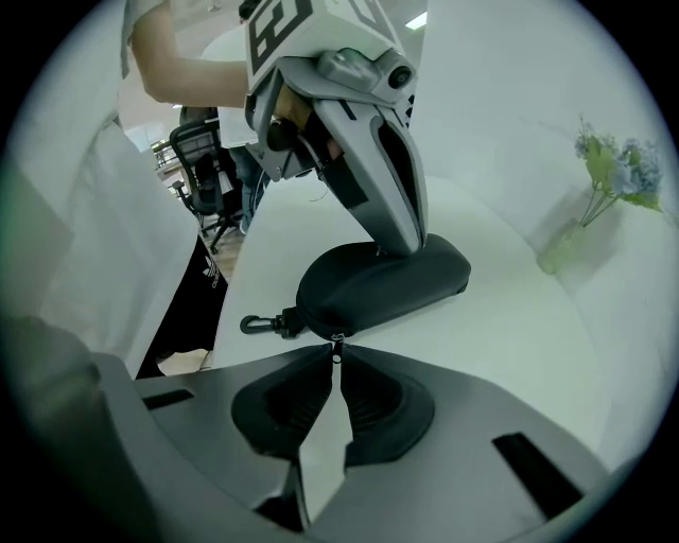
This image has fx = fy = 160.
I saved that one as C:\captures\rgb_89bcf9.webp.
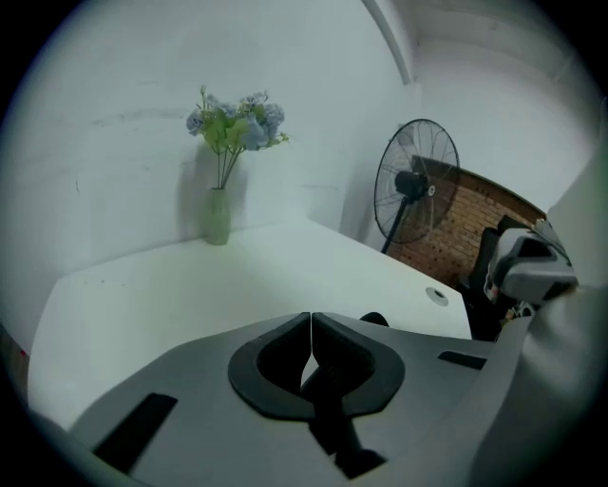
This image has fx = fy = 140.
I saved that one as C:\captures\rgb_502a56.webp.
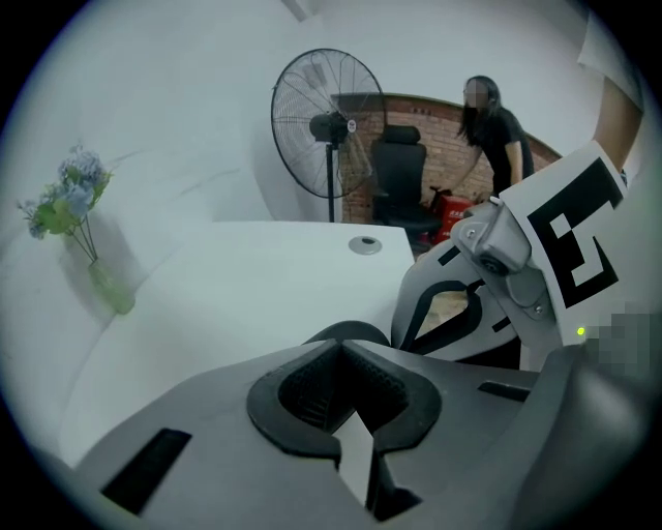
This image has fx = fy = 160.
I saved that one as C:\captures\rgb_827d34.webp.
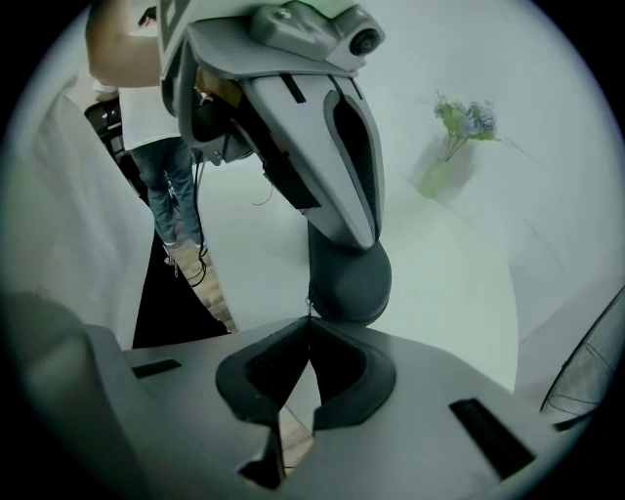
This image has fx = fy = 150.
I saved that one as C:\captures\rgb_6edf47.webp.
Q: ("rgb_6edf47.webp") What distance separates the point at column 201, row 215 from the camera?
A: Roughly 18.3 centimetres
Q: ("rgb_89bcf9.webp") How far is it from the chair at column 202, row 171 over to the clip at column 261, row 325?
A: Roughly 117.1 centimetres
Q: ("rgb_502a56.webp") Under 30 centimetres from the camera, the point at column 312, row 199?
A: No
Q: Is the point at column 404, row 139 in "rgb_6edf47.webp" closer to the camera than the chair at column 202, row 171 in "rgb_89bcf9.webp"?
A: Yes
